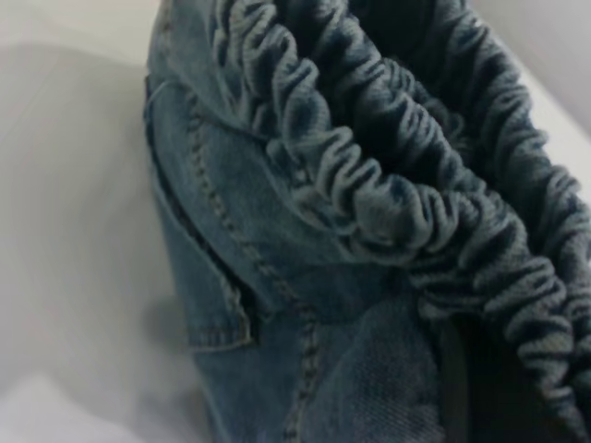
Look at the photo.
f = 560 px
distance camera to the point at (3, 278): 253 millimeters
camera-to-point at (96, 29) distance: 284 millimeters
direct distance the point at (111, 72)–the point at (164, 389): 164 millimeters
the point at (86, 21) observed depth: 280 millimeters
